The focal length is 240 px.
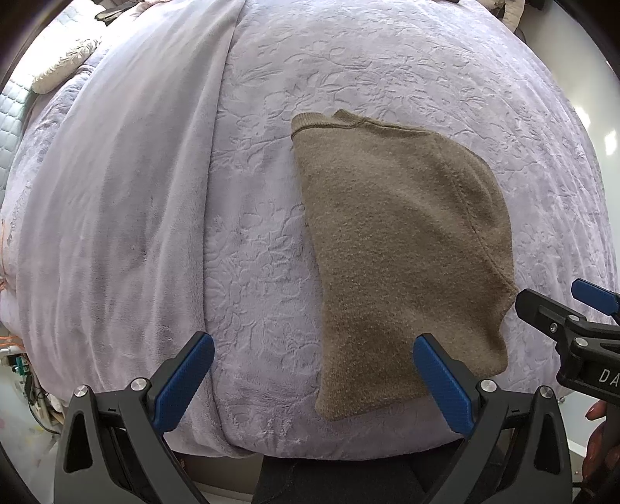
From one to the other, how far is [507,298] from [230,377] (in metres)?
0.275

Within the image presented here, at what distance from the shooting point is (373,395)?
0.157 m

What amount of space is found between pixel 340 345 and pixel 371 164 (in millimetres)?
150

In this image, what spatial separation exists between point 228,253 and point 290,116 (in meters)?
0.167

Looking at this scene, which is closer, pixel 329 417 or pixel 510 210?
pixel 329 417

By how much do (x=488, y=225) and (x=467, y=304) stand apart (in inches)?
3.15

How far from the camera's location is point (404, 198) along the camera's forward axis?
177 millimetres

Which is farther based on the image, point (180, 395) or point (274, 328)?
point (274, 328)

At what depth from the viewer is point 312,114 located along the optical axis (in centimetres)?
22.6

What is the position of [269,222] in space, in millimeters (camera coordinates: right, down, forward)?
(-38, -42, 223)

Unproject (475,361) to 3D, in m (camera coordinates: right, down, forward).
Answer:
(0.150, 0.085, 0.165)

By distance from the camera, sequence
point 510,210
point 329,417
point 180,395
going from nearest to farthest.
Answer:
point 180,395, point 329,417, point 510,210

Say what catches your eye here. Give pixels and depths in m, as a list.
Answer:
- smooth lilac blanket (116,194): 0.221 m
- lilac embossed bedspread (263,240): 0.221 m
- small olive-brown knit sweater (398,247): 0.172 m

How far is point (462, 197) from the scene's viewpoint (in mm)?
182

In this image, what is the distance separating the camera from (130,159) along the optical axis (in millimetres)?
224

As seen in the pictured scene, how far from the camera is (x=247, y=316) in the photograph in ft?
0.700

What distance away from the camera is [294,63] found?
0.239 m

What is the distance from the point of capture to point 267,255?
218 millimetres
